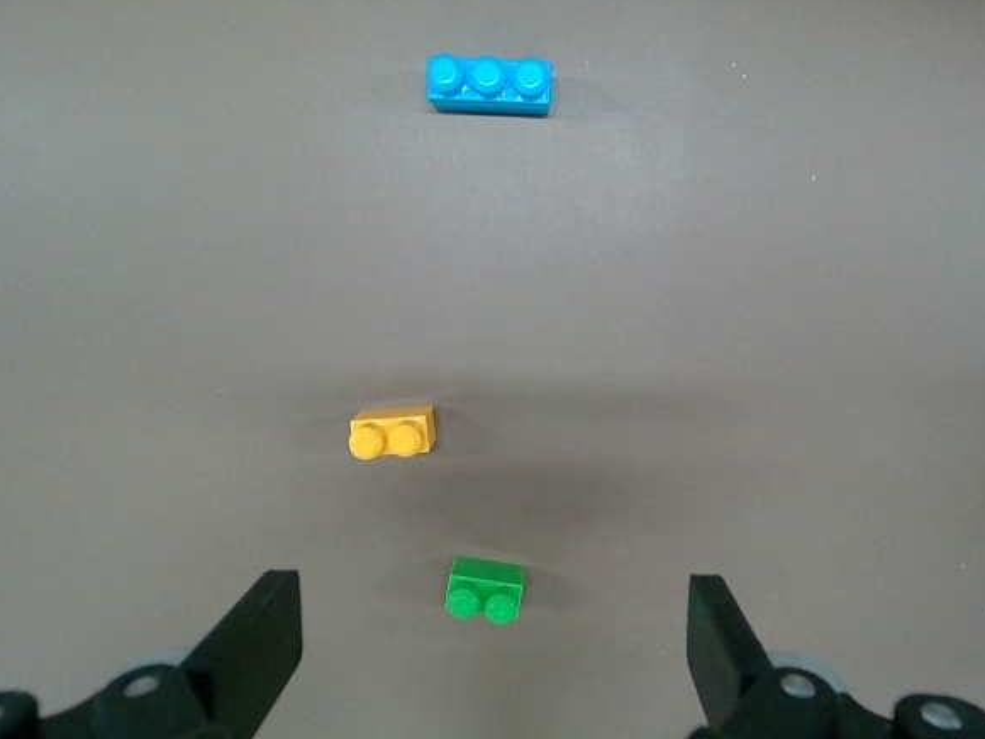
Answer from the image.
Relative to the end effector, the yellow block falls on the left.
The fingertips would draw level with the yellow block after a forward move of 361 mm.
